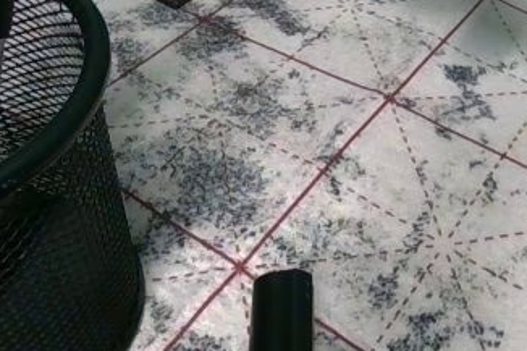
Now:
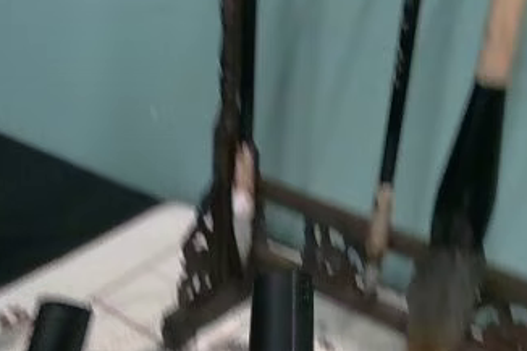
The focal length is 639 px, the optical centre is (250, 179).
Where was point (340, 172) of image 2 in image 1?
out of view
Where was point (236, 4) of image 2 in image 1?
out of view
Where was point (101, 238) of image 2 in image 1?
out of view
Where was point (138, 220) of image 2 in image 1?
out of view
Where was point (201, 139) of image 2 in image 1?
out of view
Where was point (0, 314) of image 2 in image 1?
out of view
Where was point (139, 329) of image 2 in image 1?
out of view
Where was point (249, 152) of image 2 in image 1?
out of view
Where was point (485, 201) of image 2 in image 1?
out of view
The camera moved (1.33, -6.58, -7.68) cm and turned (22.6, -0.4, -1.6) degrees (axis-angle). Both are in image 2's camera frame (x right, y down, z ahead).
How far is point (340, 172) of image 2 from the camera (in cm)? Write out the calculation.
Same point in image 1: out of view, so can't triangulate
Estimated depth ≈ 45.7 cm
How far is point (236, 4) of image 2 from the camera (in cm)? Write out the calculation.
Same point in image 1: out of view, so can't triangulate
Estimated depth ≈ 31.9 cm
